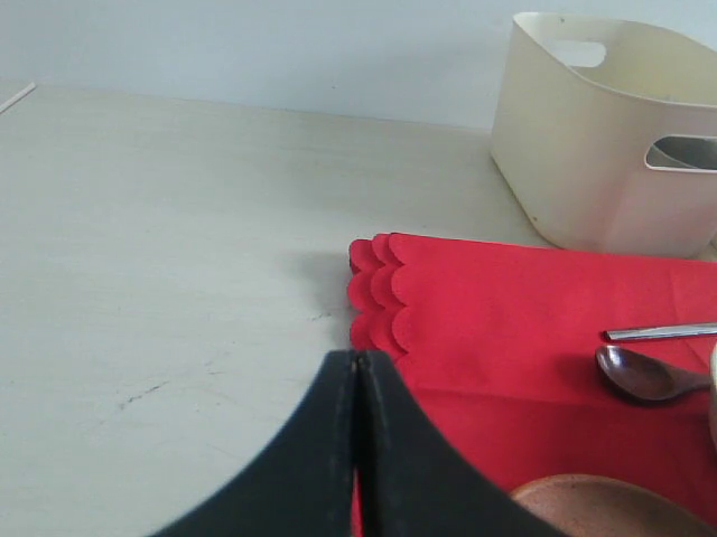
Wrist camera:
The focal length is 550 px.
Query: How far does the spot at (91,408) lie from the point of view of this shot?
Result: That's 30.9 centimetres.
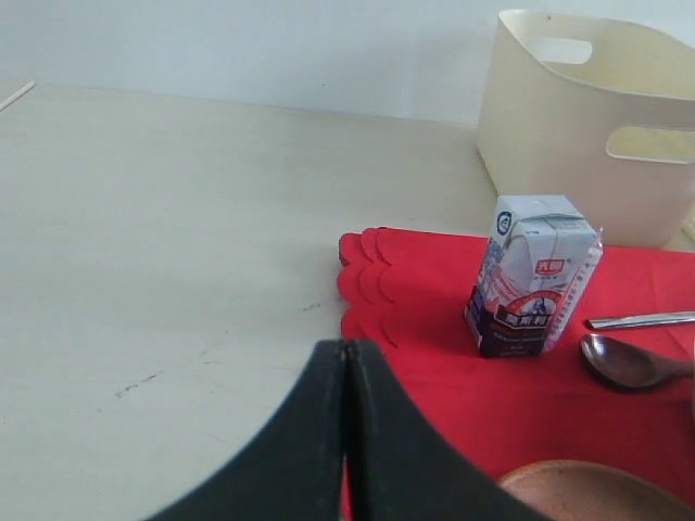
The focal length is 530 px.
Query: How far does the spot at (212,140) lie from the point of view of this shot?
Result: That's 58.9 centimetres.
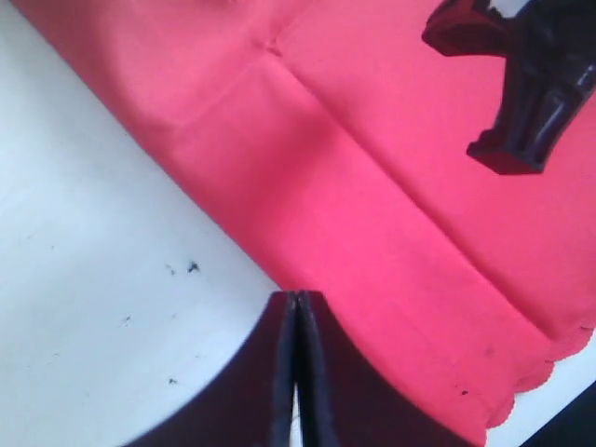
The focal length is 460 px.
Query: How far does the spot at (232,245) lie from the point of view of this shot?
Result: That's 29.1 centimetres.
